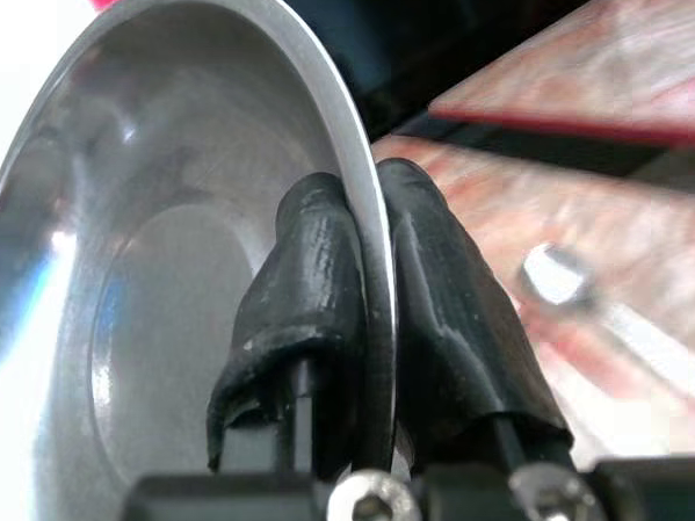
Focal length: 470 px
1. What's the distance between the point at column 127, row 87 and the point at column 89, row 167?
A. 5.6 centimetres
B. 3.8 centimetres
B. 3.8 centimetres
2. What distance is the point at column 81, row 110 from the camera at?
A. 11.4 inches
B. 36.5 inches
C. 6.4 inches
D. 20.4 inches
C. 6.4 inches
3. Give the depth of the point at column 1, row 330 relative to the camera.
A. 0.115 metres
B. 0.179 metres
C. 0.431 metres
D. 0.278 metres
B. 0.179 metres
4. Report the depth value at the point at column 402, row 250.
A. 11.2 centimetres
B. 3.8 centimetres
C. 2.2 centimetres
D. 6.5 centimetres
D. 6.5 centimetres
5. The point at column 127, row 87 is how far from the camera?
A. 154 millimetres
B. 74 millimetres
A. 154 millimetres
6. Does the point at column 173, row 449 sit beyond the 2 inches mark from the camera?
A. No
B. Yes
B. Yes
